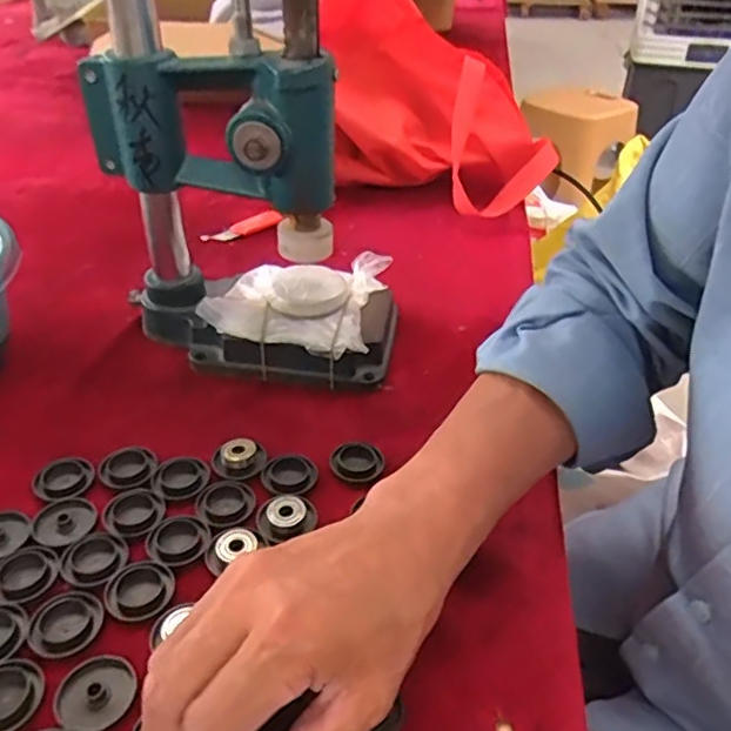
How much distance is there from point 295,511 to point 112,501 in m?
0.11

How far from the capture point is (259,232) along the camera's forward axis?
2.193 ft

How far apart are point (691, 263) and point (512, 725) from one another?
24.1 centimetres

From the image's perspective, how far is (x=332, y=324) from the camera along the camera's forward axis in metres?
0.48

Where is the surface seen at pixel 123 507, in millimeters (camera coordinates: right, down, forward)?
(-138, 81, 375)

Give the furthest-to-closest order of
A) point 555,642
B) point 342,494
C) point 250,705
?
point 342,494 → point 555,642 → point 250,705

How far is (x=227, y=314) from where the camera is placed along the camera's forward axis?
47.1cm

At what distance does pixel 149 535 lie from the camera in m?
0.36

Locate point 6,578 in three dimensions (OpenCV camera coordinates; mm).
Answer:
(-185, 110, 337)

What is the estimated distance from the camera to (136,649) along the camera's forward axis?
30.6cm

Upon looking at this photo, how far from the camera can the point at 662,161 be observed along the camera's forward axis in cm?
35.5

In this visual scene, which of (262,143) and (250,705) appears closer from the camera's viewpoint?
(250,705)

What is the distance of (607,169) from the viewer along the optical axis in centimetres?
212.5

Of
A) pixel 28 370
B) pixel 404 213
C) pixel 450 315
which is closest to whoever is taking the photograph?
pixel 28 370

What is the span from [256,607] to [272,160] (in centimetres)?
27.3

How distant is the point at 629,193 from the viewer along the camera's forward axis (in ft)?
1.18

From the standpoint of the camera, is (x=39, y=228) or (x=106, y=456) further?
(x=39, y=228)

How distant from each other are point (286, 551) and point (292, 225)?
0.863 feet

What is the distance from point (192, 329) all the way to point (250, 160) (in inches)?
5.77

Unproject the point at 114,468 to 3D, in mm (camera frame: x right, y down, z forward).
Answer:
(-153, 63, 399)

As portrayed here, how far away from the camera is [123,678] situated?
0.29 metres

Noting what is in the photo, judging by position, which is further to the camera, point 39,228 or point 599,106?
point 599,106

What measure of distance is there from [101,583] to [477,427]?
0.21 metres
